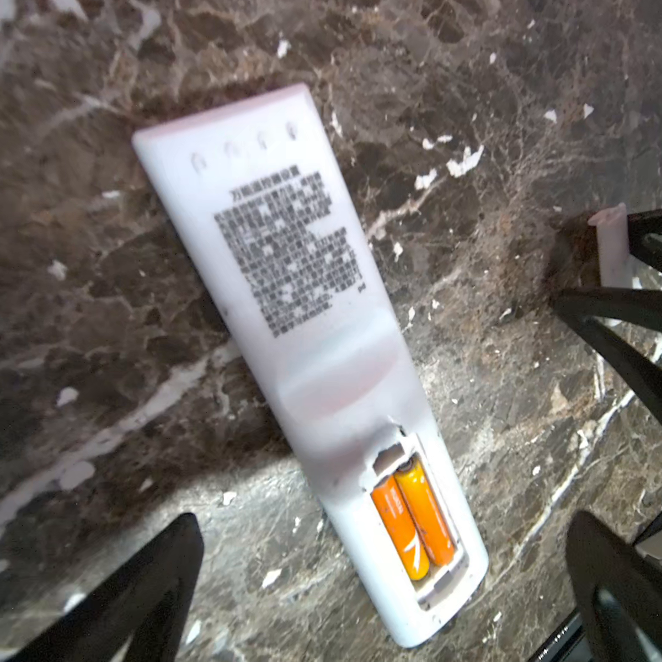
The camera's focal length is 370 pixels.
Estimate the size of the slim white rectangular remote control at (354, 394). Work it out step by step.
True size ~ 17.9 cm
Edges: (216, 109), (459, 609)
Apparent size = sqrt((459 - 216)**2 + (609 - 109)**2) = 556 px
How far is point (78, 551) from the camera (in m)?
0.103
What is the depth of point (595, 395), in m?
0.213
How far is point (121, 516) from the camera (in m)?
0.107
